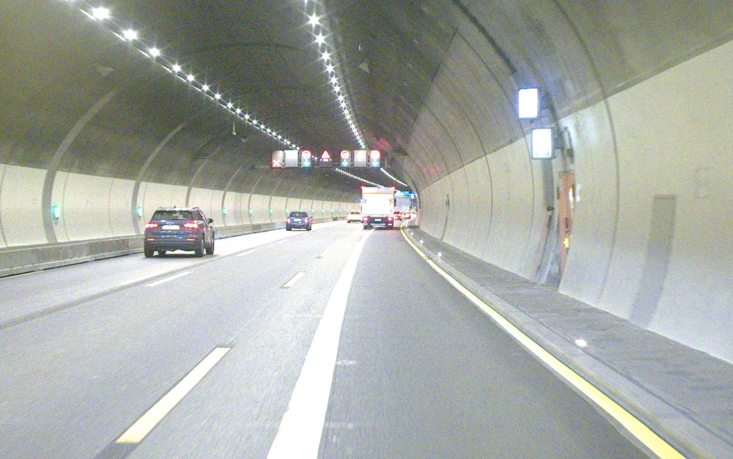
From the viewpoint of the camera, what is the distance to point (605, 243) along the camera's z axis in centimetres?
2127

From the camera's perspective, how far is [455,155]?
193ft

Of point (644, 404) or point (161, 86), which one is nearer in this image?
point (644, 404)

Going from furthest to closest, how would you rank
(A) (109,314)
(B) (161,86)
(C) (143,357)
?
(B) (161,86), (A) (109,314), (C) (143,357)

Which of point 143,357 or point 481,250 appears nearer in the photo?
point 143,357

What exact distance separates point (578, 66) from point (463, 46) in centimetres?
1068

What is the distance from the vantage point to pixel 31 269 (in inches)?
1140

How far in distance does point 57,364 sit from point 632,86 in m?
9.12

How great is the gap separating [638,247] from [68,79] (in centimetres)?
3284

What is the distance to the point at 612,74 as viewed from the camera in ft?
63.2

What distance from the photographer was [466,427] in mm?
9669

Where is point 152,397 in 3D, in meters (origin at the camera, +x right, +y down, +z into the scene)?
(-1.66, 1.29, 10.64)

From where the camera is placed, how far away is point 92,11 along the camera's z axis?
41.4 meters

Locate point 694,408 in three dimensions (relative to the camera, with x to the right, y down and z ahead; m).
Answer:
(2.48, 1.35, 10.38)

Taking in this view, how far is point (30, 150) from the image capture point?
50183 mm

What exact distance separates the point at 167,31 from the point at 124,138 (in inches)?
625

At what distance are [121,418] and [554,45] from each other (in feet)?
47.6

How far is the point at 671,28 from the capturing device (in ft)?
49.4

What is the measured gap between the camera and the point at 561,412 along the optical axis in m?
10.6

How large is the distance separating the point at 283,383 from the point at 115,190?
56.7 m

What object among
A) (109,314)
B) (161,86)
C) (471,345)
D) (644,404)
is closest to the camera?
(644,404)

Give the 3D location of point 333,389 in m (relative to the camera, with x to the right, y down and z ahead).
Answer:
(-0.27, 1.33, 11.48)

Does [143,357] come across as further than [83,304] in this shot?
No
